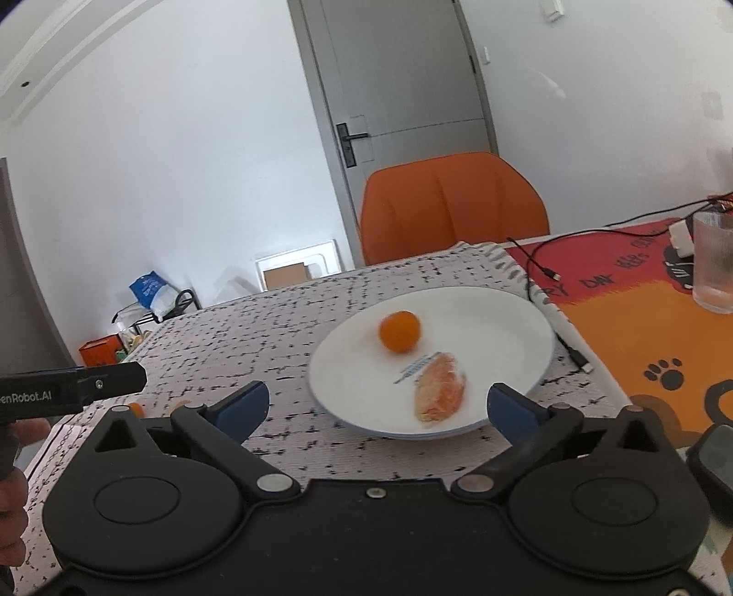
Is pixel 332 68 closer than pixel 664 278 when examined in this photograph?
No

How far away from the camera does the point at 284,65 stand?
1416 mm

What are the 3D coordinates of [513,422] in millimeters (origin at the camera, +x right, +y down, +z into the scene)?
(44, 38, 99)

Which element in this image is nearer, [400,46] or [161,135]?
[400,46]

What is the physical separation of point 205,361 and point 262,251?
59.92 inches

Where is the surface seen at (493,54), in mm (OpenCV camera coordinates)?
(540, -1160, 1213)

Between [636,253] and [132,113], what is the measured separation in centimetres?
239.5

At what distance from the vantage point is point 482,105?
60.04 inches

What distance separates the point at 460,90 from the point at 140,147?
185.5 centimetres

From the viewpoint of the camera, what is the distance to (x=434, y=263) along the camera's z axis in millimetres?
544

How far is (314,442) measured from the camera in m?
0.25

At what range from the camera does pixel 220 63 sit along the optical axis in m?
1.38

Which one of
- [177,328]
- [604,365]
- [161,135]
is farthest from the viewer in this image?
[161,135]

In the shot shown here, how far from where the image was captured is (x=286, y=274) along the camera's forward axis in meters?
1.83

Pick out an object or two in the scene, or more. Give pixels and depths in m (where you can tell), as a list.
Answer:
- phone (713,454)
- peeled citrus segment (441,390): 0.243 m
- black cable (527,270)
- white plate (499,321): 0.309 m
- ribbed glass (712,265)

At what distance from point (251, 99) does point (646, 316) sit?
6.159 feet

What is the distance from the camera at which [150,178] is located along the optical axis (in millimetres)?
1607

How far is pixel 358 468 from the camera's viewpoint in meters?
0.22
